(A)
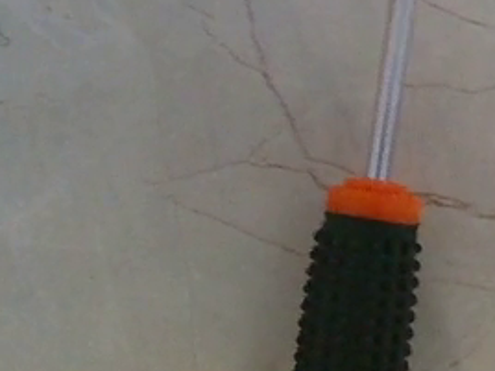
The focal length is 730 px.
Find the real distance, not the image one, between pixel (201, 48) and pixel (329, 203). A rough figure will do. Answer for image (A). 1 inch
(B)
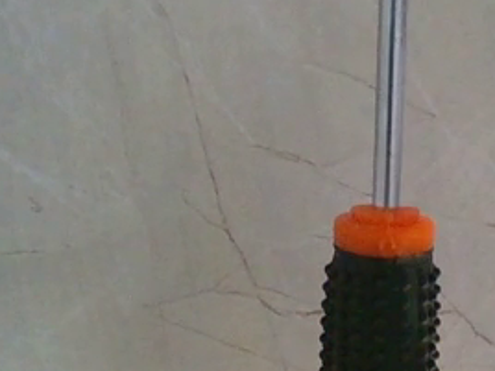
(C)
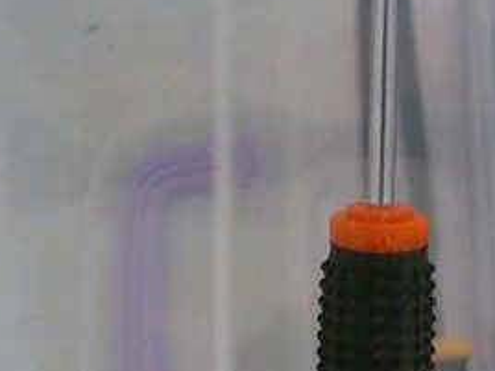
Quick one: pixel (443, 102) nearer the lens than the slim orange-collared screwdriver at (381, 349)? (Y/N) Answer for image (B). N
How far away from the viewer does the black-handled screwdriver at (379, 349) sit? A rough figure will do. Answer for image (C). 3 inches
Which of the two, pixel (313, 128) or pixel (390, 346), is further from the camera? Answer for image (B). Pixel (313, 128)
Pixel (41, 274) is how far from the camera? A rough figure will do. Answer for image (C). 11 inches
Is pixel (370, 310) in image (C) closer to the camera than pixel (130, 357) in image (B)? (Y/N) Y
